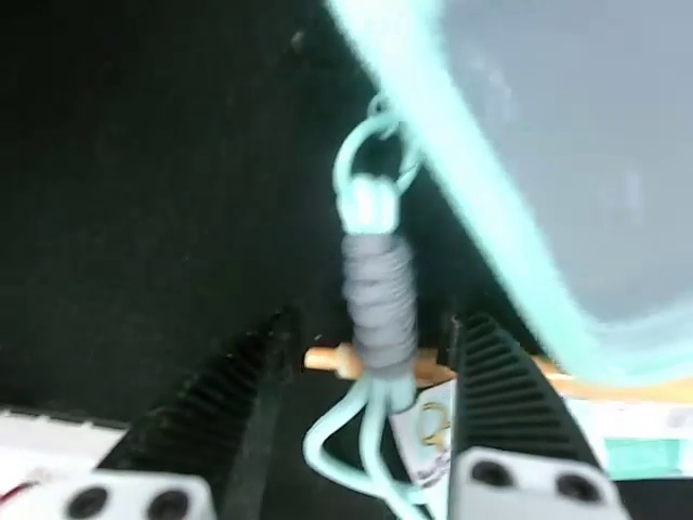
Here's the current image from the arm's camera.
What depth would a depth sensor at the camera report for the pouch at pixel (563,141), in inches? -> 4.5
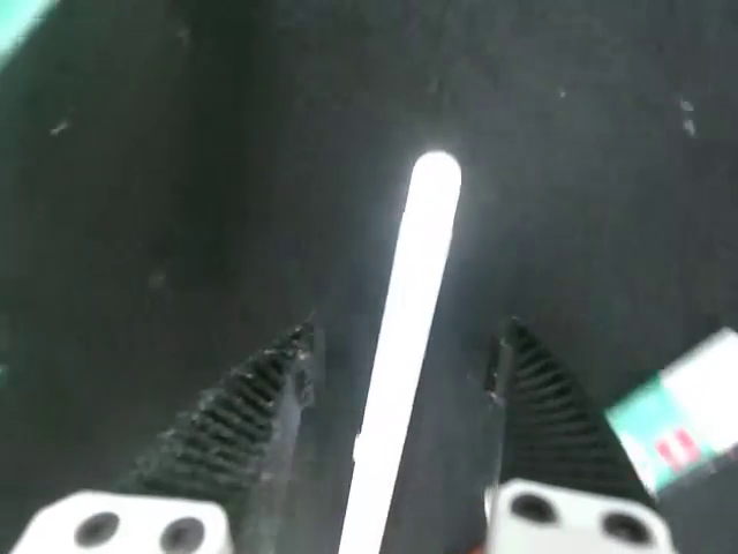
What depth would a depth sensor at the camera report for the white pen at pixel (411,336), in inches? -> 5.5
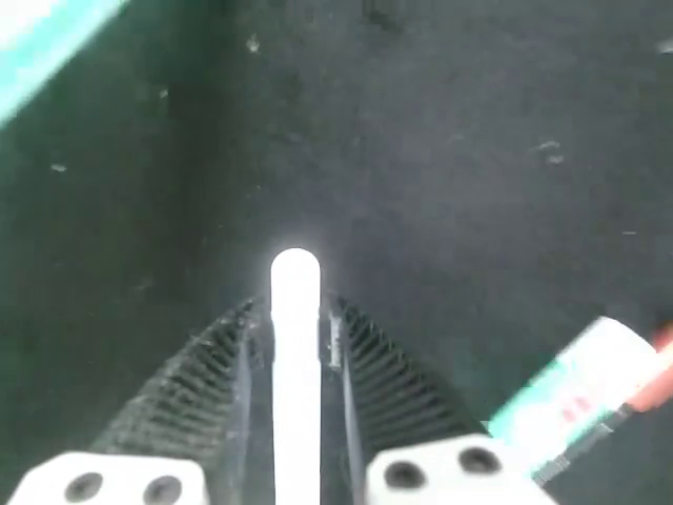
What depth would a depth sensor at the camera report for pixel (332,123), in inches? -> 5.3
